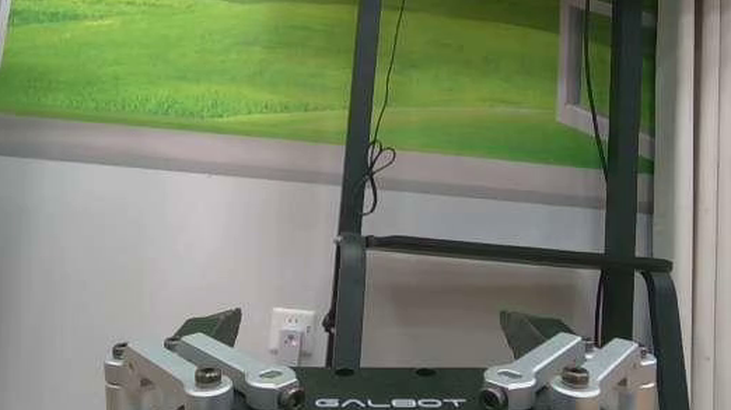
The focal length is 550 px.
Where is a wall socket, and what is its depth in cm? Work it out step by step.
Location: (284, 319)
Opposite edges: (271, 329), (313, 333)
Span in pixels = √((313 - 271)² + (333 - 329)²) = 42 px
Real span ≈ 8.2 cm
Depth = focal length × real span / span in pixels = 550 × 8.2 / 42 = 107.4 cm
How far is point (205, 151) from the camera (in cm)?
110.5
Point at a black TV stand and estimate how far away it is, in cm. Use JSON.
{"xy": [618, 260], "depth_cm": 83.1}
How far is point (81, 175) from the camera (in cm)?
108.6
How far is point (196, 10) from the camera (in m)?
1.134
